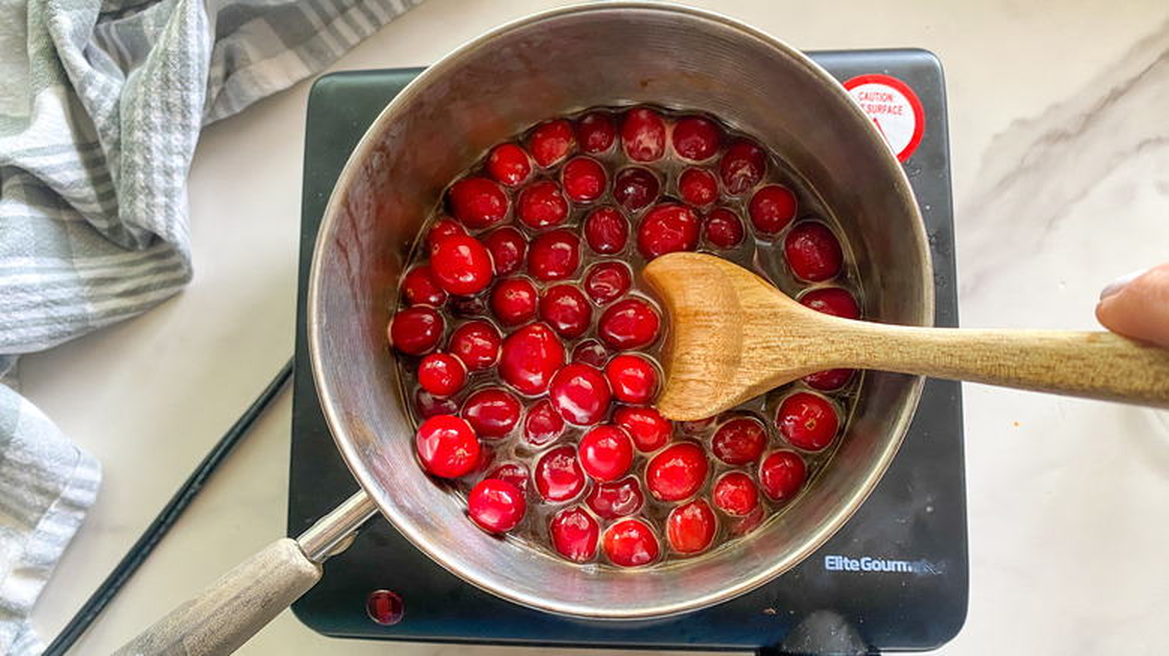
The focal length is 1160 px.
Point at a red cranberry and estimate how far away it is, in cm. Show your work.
Pixel: (531, 358)
Endpoints: (516, 388), (546, 327)
Span in pixels = √((546 − 516)² + (388 − 327)²) = 68 px
Real span ≈ 2.0 cm
Distance from the camera = focal length × real span ÷ span in pixels = 1160 × 2.0 ÷ 68 = 34.1 cm
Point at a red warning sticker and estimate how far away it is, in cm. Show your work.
Pixel: (890, 111)
Endpoints: (862, 75), (916, 149)
Span in pixels = √((916 − 862)² + (149 − 75)²) = 92 px
Real span ≈ 2.8 cm
Distance from the camera = focal length × real span ÷ span in pixels = 1160 × 2.8 ÷ 92 = 35.3 cm
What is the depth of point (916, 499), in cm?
34.6
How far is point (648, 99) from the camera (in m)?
0.360
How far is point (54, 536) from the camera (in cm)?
39.2
